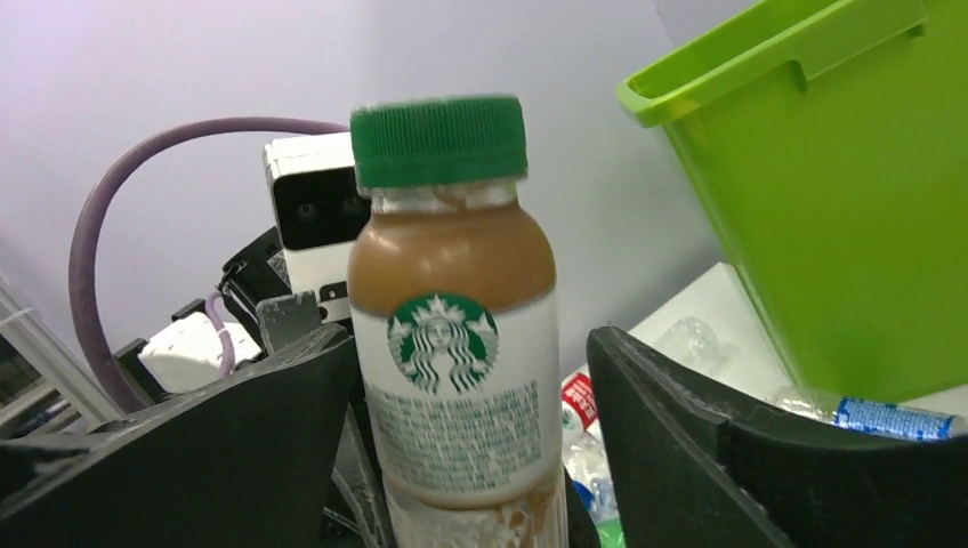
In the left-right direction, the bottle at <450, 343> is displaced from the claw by 3 millimetres left.
